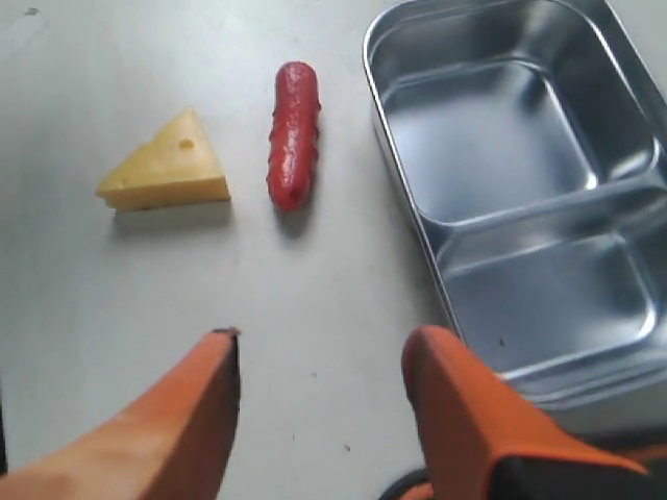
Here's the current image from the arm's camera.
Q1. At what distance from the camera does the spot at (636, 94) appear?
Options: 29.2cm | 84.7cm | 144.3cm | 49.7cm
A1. 29.2cm

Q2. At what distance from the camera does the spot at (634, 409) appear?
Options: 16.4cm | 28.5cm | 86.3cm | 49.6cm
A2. 28.5cm

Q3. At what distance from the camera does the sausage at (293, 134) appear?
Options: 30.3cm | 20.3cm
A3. 30.3cm

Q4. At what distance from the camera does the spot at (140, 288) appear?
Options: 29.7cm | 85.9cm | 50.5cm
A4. 29.7cm

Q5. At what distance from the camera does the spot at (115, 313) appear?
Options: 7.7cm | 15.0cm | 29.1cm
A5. 29.1cm

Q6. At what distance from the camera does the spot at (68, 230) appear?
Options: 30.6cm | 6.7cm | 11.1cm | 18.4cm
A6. 30.6cm

